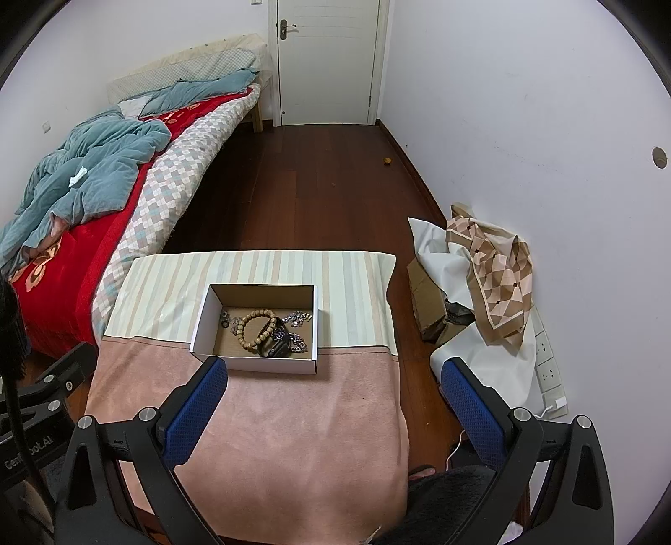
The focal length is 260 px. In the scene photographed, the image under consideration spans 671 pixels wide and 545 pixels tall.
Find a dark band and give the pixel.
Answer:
(277,348)

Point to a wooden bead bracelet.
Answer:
(258,327)

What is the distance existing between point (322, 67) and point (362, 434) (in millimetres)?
2359

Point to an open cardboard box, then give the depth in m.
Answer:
(256, 365), 0.344 m

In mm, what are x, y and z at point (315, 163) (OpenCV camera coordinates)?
(-122, -797, 1568)

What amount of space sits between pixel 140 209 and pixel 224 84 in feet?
4.494

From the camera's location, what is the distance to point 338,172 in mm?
1506

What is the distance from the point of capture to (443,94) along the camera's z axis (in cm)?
92.0

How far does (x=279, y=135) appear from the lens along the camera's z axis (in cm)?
185.2

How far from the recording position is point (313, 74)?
1615 millimetres

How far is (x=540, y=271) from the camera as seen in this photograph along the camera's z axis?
584 millimetres

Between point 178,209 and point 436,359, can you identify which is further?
point 436,359

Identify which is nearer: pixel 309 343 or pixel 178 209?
pixel 309 343

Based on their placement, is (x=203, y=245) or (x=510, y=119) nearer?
(x=510, y=119)

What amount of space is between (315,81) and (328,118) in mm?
389

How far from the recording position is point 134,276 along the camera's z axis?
18.22 inches

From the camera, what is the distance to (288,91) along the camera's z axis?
67.96 inches

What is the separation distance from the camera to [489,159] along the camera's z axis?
29.24 inches

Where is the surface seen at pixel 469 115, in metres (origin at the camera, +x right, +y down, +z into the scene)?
(0.558, -0.694, 0.781)

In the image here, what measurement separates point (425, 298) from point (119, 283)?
88.2 centimetres
